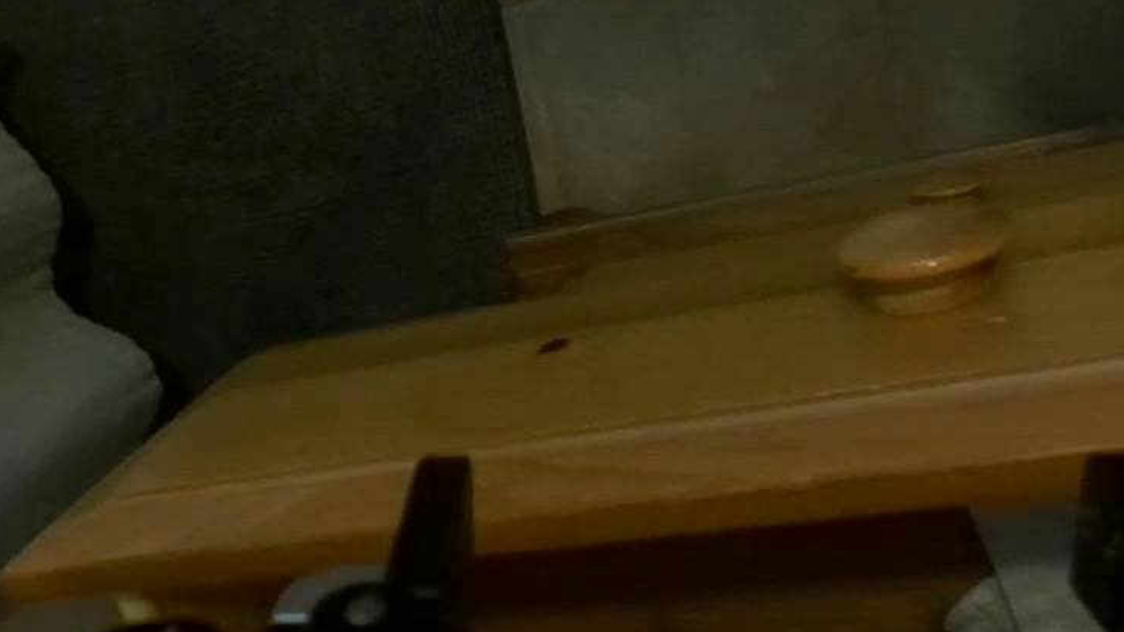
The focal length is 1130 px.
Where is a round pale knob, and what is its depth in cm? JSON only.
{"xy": [920, 254], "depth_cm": 28.2}
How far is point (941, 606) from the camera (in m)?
0.418
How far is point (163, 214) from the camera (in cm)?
112.8
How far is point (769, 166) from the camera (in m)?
0.953
